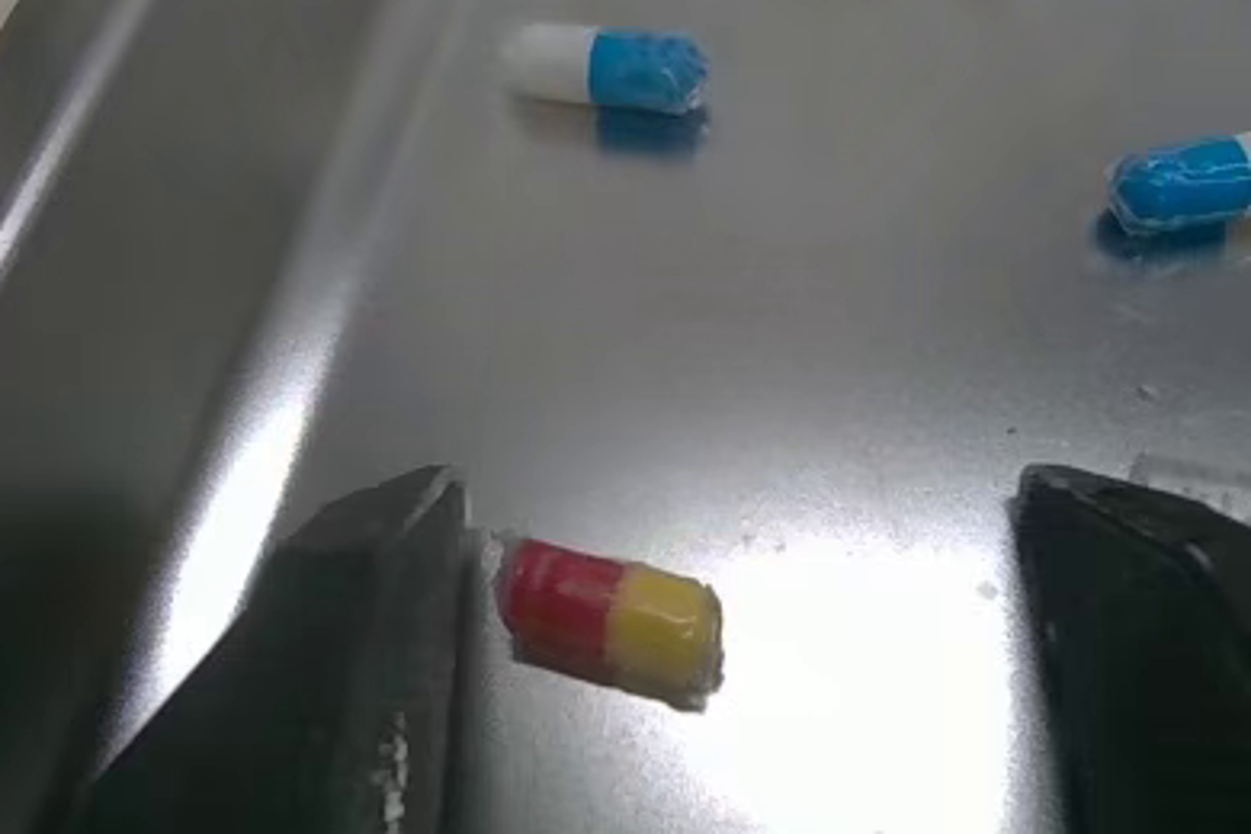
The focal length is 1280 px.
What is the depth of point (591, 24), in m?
0.141
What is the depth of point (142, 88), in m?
0.120
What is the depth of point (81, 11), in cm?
12.0
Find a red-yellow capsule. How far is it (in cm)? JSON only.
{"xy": [607, 617], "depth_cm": 10.1}
